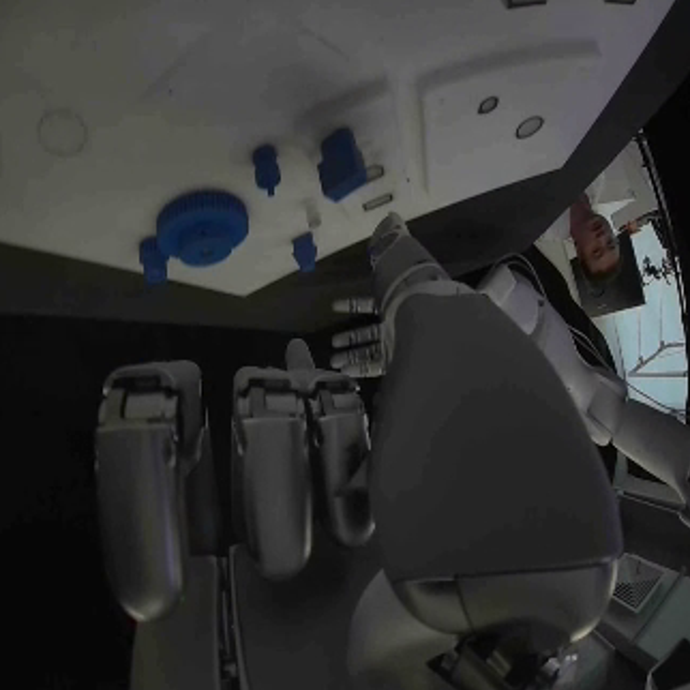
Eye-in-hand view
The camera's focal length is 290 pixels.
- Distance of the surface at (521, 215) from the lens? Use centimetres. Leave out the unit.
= 34.9
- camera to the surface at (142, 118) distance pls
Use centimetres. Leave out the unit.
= 9.2
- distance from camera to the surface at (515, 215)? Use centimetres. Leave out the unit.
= 34.5
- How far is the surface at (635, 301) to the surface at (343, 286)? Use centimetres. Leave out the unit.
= 162.0
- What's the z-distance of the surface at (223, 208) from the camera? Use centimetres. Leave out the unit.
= 15.9
